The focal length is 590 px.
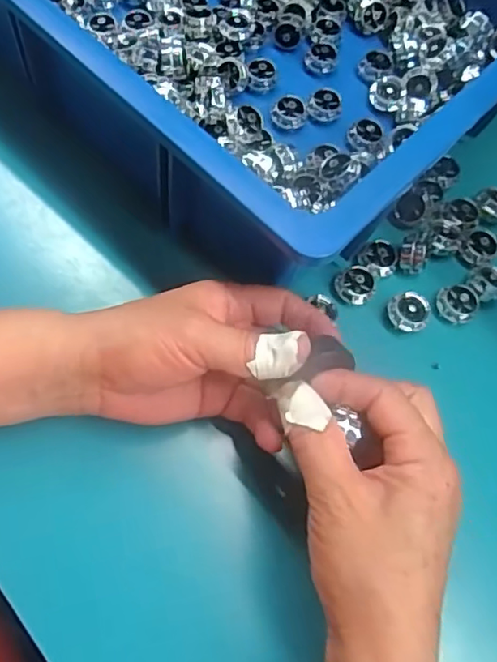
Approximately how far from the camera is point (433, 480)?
26.3 centimetres

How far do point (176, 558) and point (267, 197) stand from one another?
0.197 m

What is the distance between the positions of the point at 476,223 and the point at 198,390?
0.769 ft

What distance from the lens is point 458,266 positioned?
0.412 m

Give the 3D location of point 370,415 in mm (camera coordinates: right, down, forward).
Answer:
(54, 37, 287)

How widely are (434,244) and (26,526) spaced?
305 millimetres

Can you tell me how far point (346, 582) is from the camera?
0.251 metres

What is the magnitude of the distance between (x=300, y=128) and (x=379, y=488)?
0.261m

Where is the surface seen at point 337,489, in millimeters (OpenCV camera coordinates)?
(35, 65, 258)

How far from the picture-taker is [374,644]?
24.3cm

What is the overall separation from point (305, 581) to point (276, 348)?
12.5cm

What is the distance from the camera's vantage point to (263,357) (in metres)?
0.283

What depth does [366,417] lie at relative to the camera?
29.1 centimetres

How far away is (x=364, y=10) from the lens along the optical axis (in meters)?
0.460

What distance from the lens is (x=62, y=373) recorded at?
0.283m

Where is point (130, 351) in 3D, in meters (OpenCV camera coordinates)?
(-0.058, 0.008, 0.276)

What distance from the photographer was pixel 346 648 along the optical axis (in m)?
0.249
